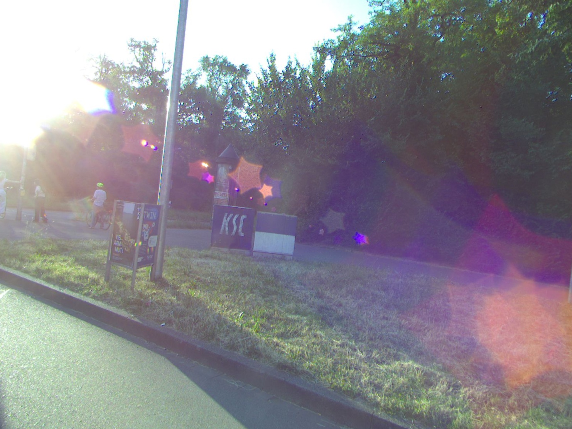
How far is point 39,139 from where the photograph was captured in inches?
1493

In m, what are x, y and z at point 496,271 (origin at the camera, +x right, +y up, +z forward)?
(7.83, -2.04, 13.89)

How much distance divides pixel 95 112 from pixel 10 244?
37002 millimetres

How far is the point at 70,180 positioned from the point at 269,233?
123 ft

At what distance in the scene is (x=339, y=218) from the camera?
17.1 metres

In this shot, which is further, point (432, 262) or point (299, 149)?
point (299, 149)

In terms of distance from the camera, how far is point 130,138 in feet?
152

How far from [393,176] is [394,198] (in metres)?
2.73

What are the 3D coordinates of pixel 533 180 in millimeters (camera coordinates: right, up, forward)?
(8792, 1148, 13306)

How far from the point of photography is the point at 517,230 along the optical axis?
13304 millimetres

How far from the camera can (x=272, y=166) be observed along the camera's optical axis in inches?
807

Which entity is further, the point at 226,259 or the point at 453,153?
the point at 453,153

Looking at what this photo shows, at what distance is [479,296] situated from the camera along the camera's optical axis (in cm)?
772

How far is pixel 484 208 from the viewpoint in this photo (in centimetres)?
1453

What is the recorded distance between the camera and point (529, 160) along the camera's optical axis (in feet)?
42.9

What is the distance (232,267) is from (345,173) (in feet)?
32.2

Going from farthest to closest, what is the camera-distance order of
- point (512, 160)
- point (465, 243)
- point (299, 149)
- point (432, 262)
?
point (299, 149) > point (432, 262) > point (465, 243) > point (512, 160)

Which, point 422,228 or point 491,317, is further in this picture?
point 422,228

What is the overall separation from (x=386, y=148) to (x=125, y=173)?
3580cm

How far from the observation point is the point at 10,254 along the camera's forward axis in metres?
7.13

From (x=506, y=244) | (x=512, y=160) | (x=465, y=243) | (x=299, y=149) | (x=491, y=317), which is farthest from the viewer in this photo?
(x=299, y=149)

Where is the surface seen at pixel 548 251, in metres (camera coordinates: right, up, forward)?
(8.98, -1.23, 12.78)

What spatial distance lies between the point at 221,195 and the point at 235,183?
1.13 m
